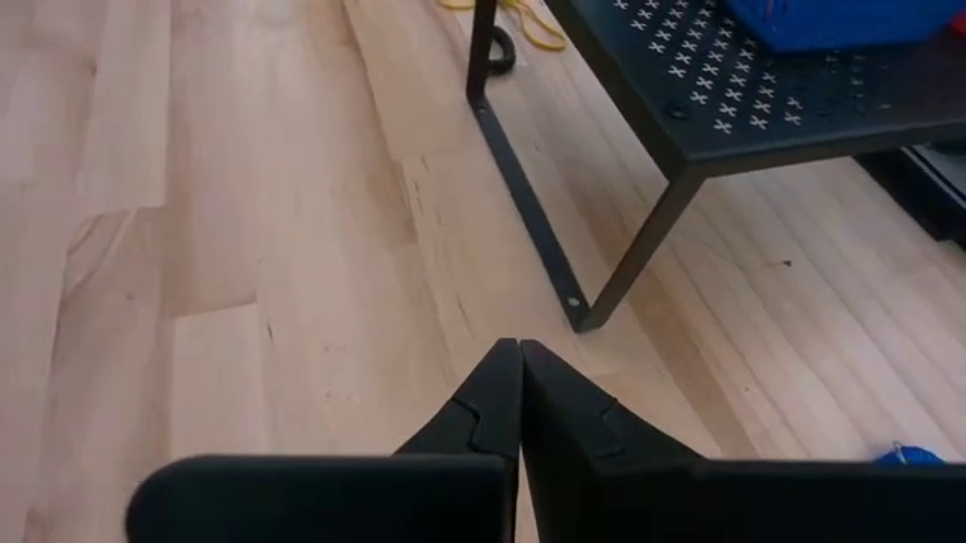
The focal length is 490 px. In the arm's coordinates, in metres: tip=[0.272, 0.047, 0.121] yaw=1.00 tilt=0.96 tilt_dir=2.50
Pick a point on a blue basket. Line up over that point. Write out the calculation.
Blue basket: pixel (800, 24)
Where the gripper would land: (472, 484)
Error right in the image ≈ 0.112 m
Error up in the image ≈ 0.140 m
Image right, in the arm's axes = (cos(yaw), sin(yaw)) = (cos(1.00), sin(1.00)) = (0.540, 0.841)
Image up, in the arm's axes = (-sin(yaw), cos(yaw)) = (-0.841, 0.540)
Move = error right * image right + error up * image up = 0.112 * (0.540, 0.841) + 0.140 * (-0.841, 0.540) = (-0.057, 0.170) m
Goal = tip + move = (0.272, 0.047) + (-0.057, 0.170) = (0.215, 0.217) m
Distance to move = sqrt((-0.057)^2 + 0.170^2) = 0.179 m
Lined up to begin with (within 0.02 m)? 0.179 >= 0.02, so no
